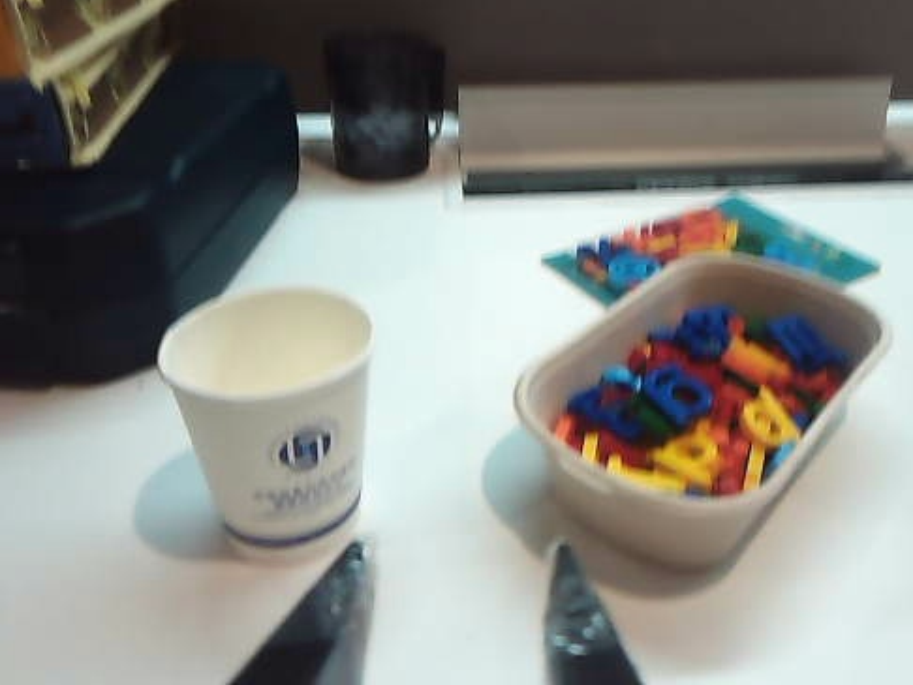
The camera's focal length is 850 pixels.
Along its longest axis, how long is the paper cup at 275,421?

3.8 inches.

How far does the tray at 575,413 lie from the point of view of this shot?

14.5 inches.

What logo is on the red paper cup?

The cup is white, with a blue logo

Quick check: width of the paper cup at 275,421?

2.4 inches.

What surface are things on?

A white tabletop

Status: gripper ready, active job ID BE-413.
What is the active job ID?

The active job ID is BE-413.

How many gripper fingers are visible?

Two gripper fingers are visible.

